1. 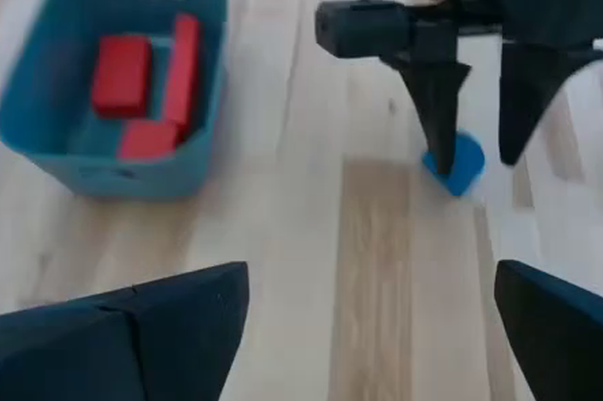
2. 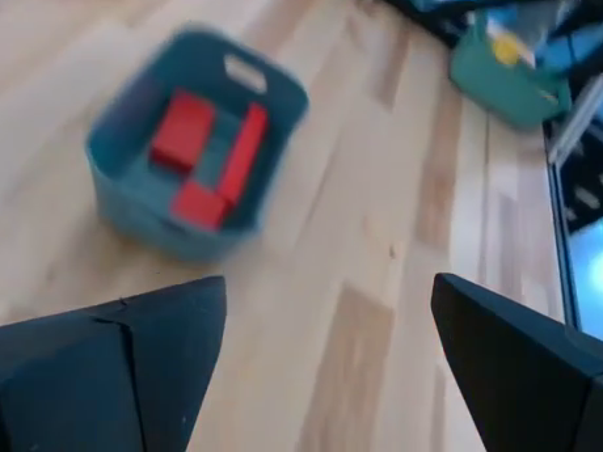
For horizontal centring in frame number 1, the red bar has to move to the right.
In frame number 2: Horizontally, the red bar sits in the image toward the left.
